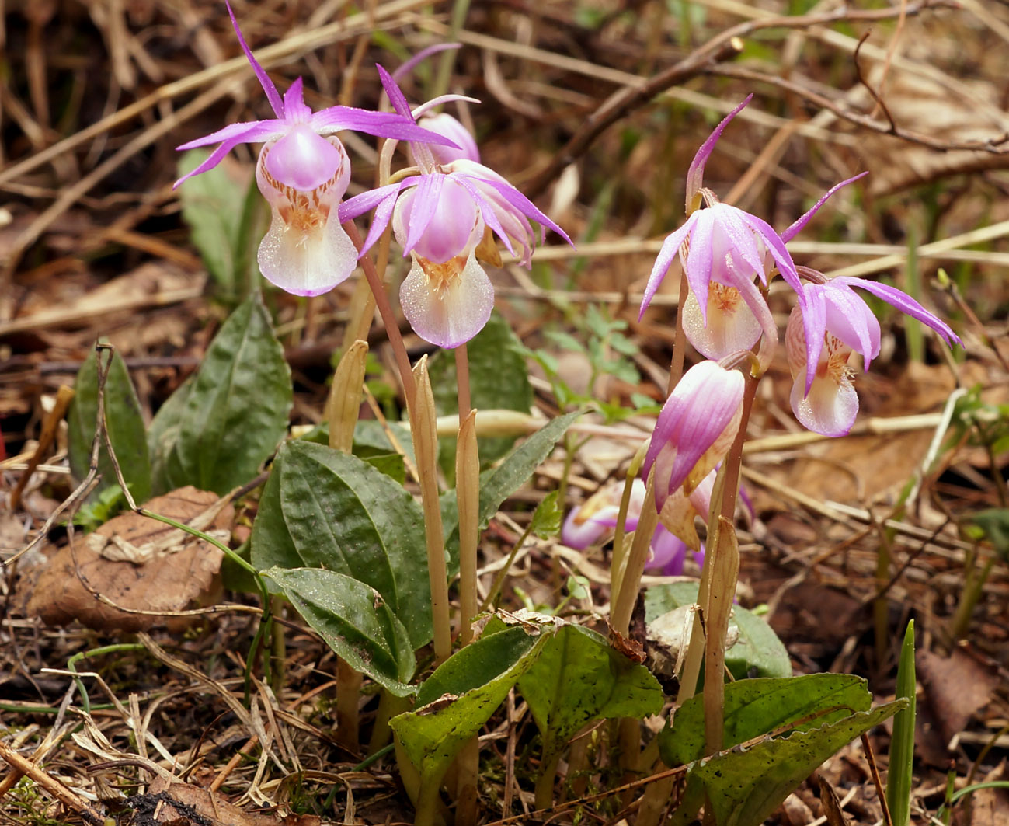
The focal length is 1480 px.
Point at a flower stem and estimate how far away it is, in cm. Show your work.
Location: (724, 580)
Edges: (708, 752), (748, 374)
Apparent span = √((748 - 708)² + (752 - 374)²) = 380 px
Physical span ≈ 6.2 cm
Distance from the camera = focal length × physical span / apparent span = 1480 × 6.2 / 380 = 24.1 cm
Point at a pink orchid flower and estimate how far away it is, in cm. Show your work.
Location: (447, 233)
Edges: (384, 70), (469, 338)
Apparent span = √((469 - 384)² + (338 - 70)²) = 281 px
Physical span ≈ 4.4 cm
Distance from the camera = focal length × physical span / apparent span = 1480 × 4.4 / 281 = 23.2 cm
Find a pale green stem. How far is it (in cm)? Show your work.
Location: (636, 562)
Edges: (617, 631), (652, 474)
Apparent span = √((652 - 617)² + (631 - 474)²) = 161 px
Physical span ≈ 2.8 cm
Distance from the camera = focal length × physical span / apparent span = 1480 × 2.8 / 161 = 25.7 cm
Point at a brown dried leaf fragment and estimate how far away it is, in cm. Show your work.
Location: (137, 567)
Edges: (29, 612), (230, 525)
Apparent span = √((230 - 29)² + (612 - 525)²) = 219 px
Physical span ≈ 4.4 cm
Distance from the camera = focal length × physical span / apparent span = 1480 × 4.4 / 219 = 29.7 cm
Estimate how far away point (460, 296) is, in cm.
23.4
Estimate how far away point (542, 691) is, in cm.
25.9
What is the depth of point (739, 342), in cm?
23.8
